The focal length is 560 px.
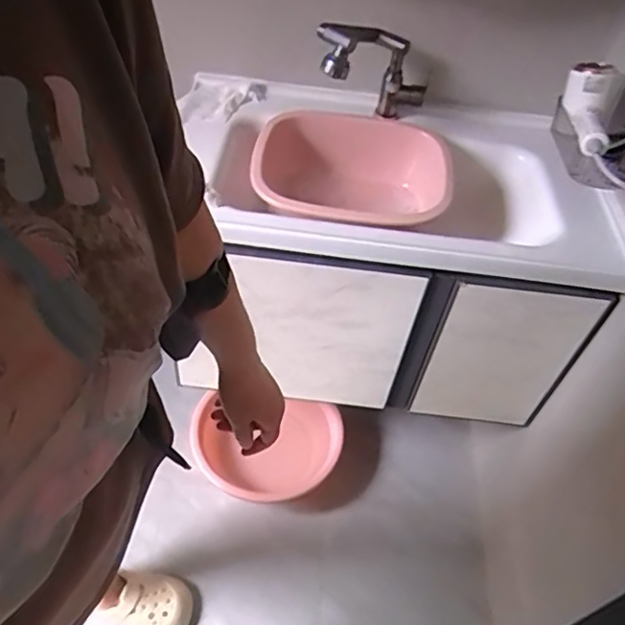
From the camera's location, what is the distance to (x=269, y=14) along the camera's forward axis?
3.420ft

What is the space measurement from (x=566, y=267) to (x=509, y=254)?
3.34 inches

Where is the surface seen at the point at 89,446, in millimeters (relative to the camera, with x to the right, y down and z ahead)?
(-97, 58, 244)

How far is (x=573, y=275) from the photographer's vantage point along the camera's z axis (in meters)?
0.866

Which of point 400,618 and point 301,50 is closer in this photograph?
point 301,50

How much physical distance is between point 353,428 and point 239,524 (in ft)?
1.190

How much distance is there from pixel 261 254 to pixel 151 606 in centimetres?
78.8

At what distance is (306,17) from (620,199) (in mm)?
636

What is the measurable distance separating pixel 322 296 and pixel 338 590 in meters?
0.730

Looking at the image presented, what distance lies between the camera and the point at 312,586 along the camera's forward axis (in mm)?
1279

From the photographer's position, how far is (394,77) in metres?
1.058

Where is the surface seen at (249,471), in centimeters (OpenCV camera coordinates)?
(-15.3, 38.7, 137.1)

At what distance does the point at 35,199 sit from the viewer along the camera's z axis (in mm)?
195

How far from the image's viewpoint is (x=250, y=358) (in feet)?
1.979

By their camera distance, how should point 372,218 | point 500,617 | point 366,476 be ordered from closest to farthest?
point 372,218 < point 500,617 < point 366,476

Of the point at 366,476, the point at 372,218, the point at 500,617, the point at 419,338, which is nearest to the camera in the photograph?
the point at 372,218

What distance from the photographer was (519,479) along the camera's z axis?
1266mm

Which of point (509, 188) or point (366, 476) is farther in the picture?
point (366, 476)

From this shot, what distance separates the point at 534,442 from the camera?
48.62 inches

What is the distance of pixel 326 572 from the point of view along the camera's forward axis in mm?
1297

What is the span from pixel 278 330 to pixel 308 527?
59.3cm

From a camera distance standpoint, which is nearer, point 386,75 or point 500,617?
point 386,75

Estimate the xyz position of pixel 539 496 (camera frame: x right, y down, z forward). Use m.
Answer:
(0.496, 0.401, 1.230)
